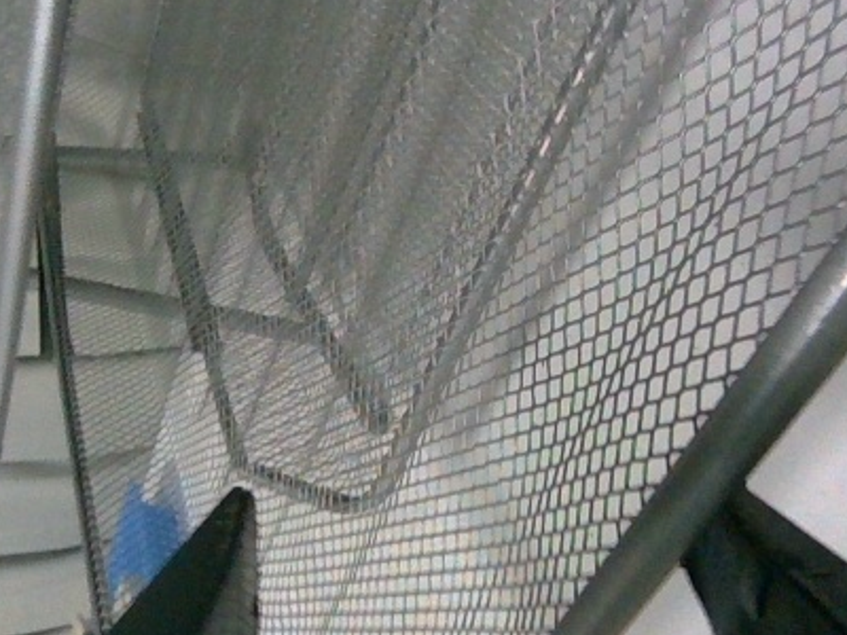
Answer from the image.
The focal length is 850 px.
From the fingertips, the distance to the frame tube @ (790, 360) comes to 42mm.
